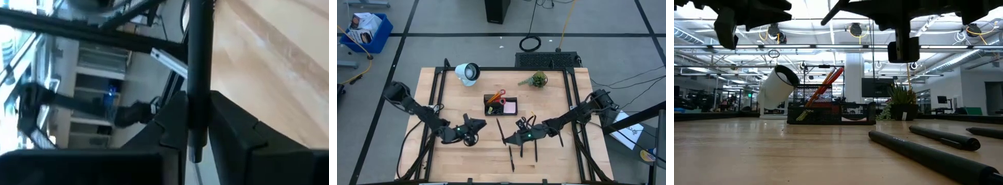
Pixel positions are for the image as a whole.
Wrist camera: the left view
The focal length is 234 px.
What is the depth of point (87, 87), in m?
4.807
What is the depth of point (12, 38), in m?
3.743
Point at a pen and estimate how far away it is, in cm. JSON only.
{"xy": [199, 23], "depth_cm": 9.4}
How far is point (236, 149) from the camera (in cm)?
6.6
